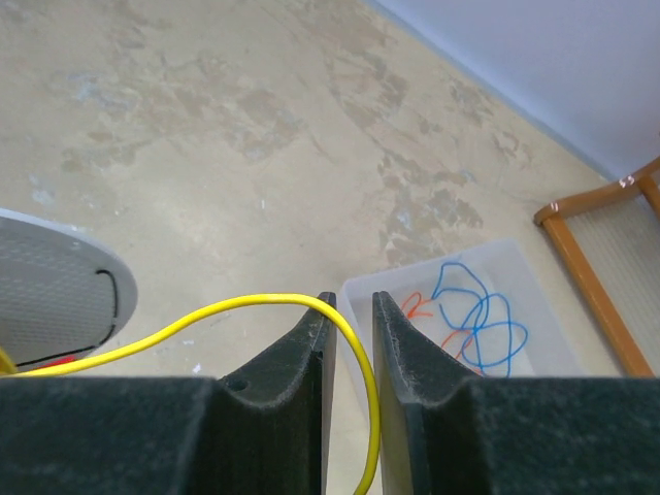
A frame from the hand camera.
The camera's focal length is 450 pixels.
How far from the camera would you say the spot at pixel column 67, row 391 is? Use m. 0.035
Camera-to-spot at pixel column 654, row 178 range? Use m. 0.479
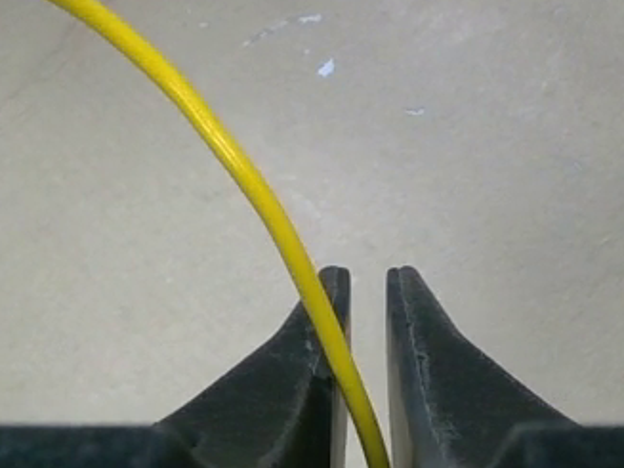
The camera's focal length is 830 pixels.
How far from the camera would you say the spot at pixel column 344, row 65 is? Use m. 0.290
Camera-to-spot at pixel column 197, row 381 range? Use m. 0.274
